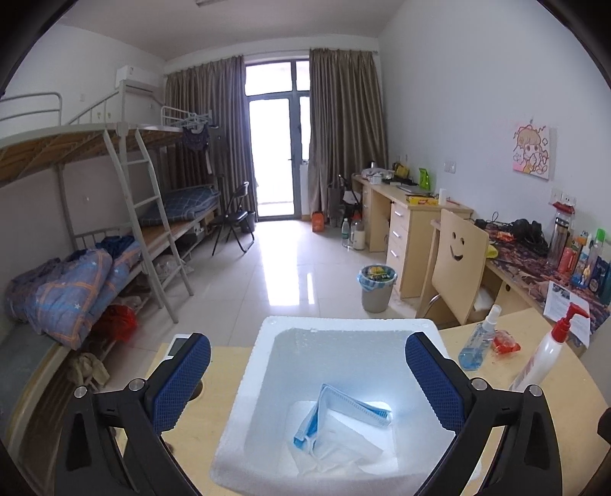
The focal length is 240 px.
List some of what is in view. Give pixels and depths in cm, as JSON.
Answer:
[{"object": "white foam box", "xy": [248, 385], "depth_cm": 16.1}, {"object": "blue face mask", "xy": [345, 410], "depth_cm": 24.6}]

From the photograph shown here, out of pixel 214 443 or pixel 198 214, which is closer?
pixel 214 443

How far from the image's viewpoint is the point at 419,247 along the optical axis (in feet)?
4.940

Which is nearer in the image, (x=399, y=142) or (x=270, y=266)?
(x=270, y=266)

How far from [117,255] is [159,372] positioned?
1.665 m

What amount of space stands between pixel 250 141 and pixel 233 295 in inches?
93.56

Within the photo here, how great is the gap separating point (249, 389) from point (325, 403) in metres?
0.128

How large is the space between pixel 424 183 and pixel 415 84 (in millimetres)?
1174

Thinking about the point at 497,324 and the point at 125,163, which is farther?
the point at 125,163

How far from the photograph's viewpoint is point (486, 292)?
0.759 meters

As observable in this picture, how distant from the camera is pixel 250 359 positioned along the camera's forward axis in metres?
0.186

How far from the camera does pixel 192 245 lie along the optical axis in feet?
8.457

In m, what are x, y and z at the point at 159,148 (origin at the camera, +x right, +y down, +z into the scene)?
(-2.229, -1.778, 2.712)

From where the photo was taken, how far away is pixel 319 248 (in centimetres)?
264.5

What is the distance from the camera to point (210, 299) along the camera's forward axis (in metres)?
1.799

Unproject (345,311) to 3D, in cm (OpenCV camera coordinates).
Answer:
(26.9, 32.5, 165.2)

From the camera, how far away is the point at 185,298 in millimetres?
1795

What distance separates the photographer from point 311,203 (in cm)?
338.1
